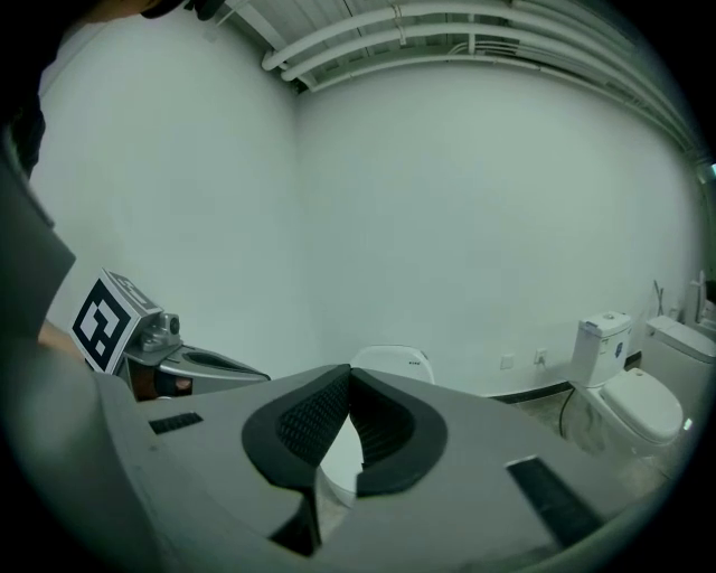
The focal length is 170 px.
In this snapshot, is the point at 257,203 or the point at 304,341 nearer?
the point at 257,203

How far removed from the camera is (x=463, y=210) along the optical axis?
29.69 inches

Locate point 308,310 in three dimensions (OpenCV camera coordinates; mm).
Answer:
(-322, 168, 1120)

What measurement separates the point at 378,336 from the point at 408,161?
104.3 centimetres

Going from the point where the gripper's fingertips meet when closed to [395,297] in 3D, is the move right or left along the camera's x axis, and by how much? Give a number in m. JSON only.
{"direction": "right", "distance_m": 0.231}

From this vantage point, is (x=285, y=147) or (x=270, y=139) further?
(x=285, y=147)

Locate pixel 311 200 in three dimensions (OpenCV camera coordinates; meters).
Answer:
(-0.300, -0.579, 1.065)

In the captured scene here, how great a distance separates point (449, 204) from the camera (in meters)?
0.777

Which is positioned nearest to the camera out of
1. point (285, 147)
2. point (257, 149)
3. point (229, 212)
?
point (229, 212)

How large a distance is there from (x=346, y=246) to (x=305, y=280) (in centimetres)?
36.7

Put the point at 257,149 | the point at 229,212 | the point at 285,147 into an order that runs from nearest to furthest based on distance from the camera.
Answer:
the point at 229,212 → the point at 257,149 → the point at 285,147

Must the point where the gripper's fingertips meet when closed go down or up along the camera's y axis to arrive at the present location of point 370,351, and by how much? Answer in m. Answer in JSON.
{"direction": "down", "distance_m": 0.238}

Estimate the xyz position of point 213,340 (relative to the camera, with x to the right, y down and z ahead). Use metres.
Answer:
(-0.594, 0.229, 0.565)

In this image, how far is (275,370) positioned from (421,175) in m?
1.332

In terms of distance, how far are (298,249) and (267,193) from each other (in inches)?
15.70

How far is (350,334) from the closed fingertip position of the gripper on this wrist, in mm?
995

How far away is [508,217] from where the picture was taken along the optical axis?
0.670m

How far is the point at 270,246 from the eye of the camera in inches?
34.87

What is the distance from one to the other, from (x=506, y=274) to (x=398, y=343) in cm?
70.5

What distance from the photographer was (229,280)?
2.202ft

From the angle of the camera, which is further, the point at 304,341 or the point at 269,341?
the point at 304,341

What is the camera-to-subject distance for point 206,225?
0.565 metres

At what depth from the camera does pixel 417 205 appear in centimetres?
83.6

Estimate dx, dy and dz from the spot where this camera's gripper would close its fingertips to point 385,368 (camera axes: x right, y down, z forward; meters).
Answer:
(0.134, 0.303, 0.573)

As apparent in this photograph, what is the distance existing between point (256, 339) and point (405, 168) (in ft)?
3.979

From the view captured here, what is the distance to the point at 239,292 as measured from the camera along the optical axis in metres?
0.713

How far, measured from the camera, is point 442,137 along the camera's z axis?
722 millimetres
